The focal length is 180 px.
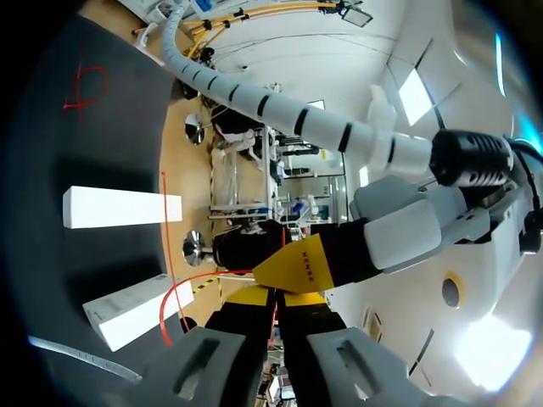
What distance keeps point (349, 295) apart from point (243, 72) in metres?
5.537

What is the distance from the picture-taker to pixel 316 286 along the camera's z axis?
0.246 ft

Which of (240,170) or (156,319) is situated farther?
(240,170)

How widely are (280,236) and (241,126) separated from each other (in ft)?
3.292

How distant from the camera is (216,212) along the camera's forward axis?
2.140 m

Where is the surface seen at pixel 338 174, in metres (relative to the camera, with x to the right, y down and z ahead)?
(2.054, -1.091, 5.546)

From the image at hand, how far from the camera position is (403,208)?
6.1 cm

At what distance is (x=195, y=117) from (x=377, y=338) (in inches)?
191.21

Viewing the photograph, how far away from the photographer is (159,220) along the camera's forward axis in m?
0.319

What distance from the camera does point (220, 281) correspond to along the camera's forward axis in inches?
81.91

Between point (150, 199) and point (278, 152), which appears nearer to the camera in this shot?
point (150, 199)

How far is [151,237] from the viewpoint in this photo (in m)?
0.396

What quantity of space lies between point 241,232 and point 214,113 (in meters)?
1.140

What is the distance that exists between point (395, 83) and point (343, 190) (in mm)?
4173

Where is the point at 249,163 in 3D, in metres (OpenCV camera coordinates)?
(-0.544, -0.889, 3.489)

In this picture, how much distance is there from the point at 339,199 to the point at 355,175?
976 mm

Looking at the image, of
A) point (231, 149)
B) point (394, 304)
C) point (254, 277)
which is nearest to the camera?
point (254, 277)

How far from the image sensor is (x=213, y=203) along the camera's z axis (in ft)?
6.956

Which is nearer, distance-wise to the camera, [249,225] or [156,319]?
[156,319]

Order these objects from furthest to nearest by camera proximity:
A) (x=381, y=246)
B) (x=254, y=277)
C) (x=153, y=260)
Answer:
(x=153, y=260), (x=254, y=277), (x=381, y=246)

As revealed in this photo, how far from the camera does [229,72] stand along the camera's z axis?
2.098m

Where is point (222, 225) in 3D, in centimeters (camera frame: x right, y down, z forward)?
(-71.7, 24.7, 232.1)

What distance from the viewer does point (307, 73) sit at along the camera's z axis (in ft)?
7.462
